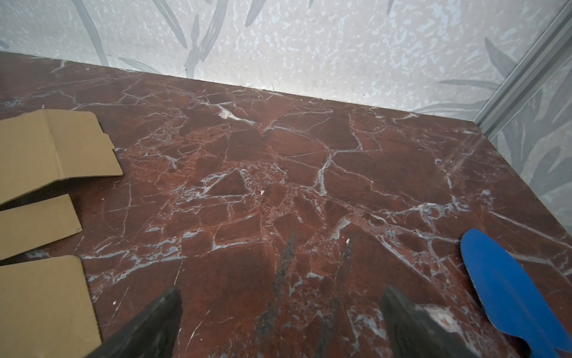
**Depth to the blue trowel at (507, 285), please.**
around 17.6 centimeters

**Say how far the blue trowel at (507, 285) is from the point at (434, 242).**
around 5.7 centimeters

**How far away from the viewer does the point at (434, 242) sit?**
around 20.5 centimeters

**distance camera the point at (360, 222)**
around 21.5 centimeters

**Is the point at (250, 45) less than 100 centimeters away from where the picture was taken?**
yes

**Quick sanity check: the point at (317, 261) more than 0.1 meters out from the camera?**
yes

